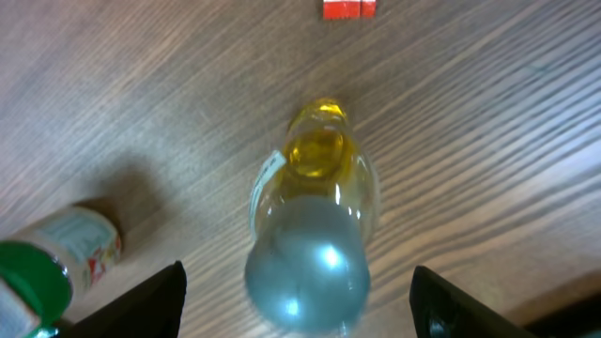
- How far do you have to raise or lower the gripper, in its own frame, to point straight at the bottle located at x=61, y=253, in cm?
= down by 6.9
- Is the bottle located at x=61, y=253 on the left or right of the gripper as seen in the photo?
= left
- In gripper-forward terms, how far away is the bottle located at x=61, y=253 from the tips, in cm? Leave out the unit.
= 9.3
